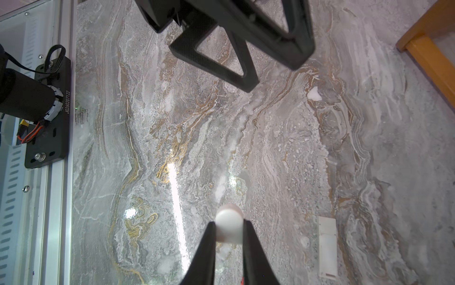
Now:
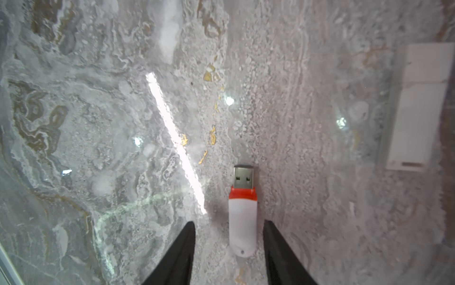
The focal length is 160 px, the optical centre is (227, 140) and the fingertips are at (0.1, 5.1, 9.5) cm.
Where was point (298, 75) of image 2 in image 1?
[276, 219]
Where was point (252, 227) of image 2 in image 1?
out of view
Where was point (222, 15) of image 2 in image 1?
[244, 187]
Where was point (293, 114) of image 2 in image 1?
[275, 238]
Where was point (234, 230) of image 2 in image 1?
out of view
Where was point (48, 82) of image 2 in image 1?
[154, 200]
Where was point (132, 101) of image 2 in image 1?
[196, 218]
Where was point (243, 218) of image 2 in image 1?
out of view
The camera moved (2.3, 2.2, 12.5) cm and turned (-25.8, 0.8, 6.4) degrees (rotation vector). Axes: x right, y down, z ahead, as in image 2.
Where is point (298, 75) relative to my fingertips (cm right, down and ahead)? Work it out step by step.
Match in image 1: (276, 219)
Lens distortion: small, but non-square pixels can throw off triangulation
Estimated depth ≈ 8.6 cm
Right of the camera ≈ 3.8 cm
Down from the camera ≈ -3.2 cm
Offset = (right, down, depth) − fingertips = (3.8, -3.2, 8.6) − (0.1, 5.1, 9.5) = (3.7, -8.3, -0.9) cm
Between the fingers? no
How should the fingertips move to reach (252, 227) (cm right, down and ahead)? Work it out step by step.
Match in image 1: out of view, so can't triangulate
Estimated depth ≈ 9.8 cm
Right of the camera ≈ 1.6 cm
Down from the camera ≈ 5.0 cm
Offset = (right, down, depth) − fingertips = (1.6, 5.0, 9.8) − (0.1, 5.1, 9.5) = (1.5, -0.1, 0.3) cm
Between the fingers? yes
